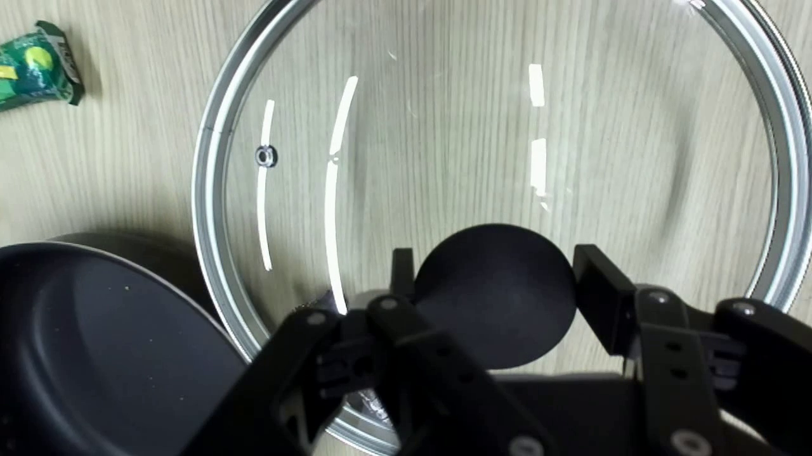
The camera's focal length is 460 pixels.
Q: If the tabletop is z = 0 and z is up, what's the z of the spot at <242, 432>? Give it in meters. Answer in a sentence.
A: Its height is 0.235 meters.
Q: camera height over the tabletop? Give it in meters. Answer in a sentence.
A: The camera is at 0.292 meters.
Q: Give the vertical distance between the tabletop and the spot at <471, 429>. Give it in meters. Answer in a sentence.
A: Its height is 0.233 meters.
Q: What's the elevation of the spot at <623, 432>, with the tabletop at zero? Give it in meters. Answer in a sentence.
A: It's 0.224 meters up.
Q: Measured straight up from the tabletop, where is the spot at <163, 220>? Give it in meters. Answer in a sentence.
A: Its height is 0.000 meters.
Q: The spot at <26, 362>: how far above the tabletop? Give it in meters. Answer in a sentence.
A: It's 0.015 meters up.
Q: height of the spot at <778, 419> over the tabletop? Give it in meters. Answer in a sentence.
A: It's 0.193 meters up.
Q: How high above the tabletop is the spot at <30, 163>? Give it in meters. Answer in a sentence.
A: It's 0.000 meters up.
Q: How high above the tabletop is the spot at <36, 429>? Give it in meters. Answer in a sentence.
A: It's 0.027 meters up.
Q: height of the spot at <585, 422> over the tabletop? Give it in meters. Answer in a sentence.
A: It's 0.222 meters up.
